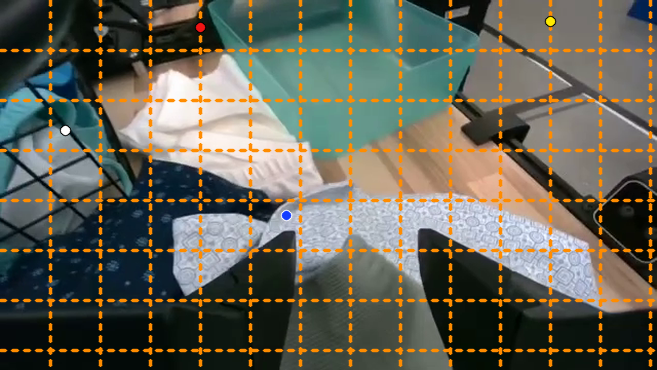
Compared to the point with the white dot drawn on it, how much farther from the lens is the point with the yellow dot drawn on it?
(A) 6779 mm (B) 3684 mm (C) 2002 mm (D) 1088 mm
C
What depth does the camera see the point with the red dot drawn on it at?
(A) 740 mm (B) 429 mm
B
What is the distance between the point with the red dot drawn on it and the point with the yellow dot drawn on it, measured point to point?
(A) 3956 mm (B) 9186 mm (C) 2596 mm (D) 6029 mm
C
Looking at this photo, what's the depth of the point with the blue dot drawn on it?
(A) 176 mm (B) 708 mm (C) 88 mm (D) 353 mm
A
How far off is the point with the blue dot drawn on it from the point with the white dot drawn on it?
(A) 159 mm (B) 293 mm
A
